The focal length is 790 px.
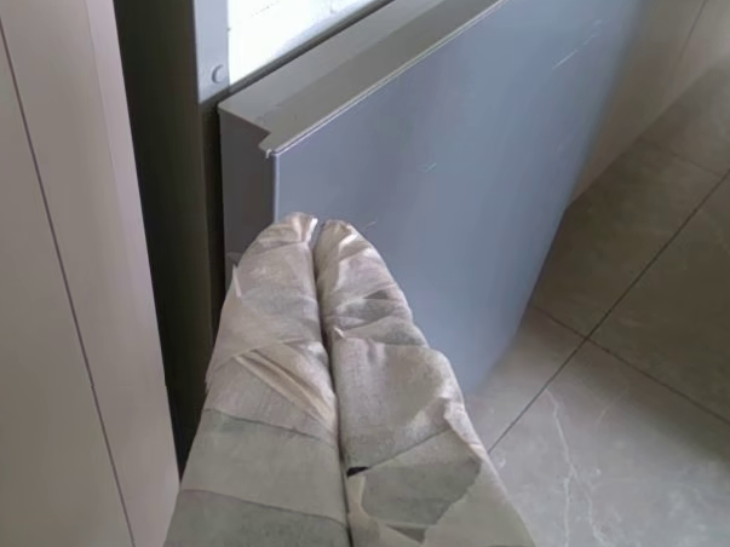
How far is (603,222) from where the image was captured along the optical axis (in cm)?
157.5

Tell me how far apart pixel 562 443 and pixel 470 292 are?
439mm

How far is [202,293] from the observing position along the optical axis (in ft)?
1.775

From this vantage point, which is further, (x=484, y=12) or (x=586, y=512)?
(x=586, y=512)

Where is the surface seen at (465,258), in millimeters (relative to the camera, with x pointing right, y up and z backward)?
(96, 15, -815)

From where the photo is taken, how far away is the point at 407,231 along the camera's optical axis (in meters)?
0.641

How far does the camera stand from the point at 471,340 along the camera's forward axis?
102.8 centimetres

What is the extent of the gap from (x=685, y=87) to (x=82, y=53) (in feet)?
5.190

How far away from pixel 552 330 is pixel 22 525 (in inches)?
39.92

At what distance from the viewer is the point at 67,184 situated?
15.90 inches

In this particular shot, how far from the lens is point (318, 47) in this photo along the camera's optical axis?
0.497 meters

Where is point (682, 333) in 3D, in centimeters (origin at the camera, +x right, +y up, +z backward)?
(51.8, -10.1, -140.8)

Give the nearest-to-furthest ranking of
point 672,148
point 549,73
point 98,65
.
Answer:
1. point 98,65
2. point 549,73
3. point 672,148

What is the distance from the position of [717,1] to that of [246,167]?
1.341m

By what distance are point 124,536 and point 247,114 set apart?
0.440m

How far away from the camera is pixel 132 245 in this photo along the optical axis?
482mm

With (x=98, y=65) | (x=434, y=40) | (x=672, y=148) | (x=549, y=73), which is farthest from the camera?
(x=672, y=148)

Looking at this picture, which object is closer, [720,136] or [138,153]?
[138,153]

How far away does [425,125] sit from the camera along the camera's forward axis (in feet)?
1.848

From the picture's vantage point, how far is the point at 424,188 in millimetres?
625

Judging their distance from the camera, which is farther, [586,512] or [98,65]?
[586,512]

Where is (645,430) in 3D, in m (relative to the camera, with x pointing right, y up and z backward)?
(0.416, -0.237, -1.266)

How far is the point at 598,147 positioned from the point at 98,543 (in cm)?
105.1
